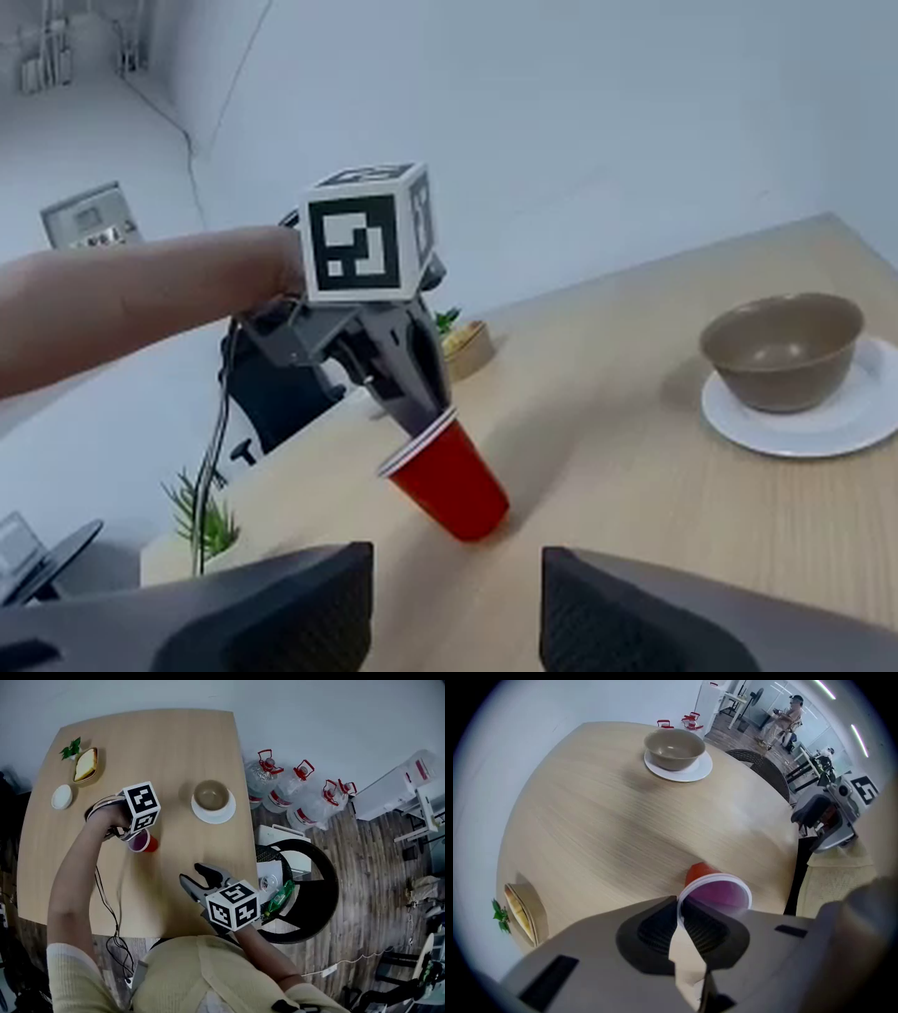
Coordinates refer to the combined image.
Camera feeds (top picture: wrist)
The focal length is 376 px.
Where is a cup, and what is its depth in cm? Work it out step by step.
Pixel: (457, 480)
Edges: (424, 511), (483, 460)
Size in pixels = √((483 − 424)² + (511 − 460)²) = 78 px
Physical size ≈ 5.4 cm
Depth = focal length × physical size / size in pixels = 376 × 5.4 / 78 = 26.0 cm
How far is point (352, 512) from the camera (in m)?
0.383
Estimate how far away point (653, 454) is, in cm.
25.5
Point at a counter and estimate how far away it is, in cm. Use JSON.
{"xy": [661, 495], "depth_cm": 21.8}
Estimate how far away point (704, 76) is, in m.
0.525
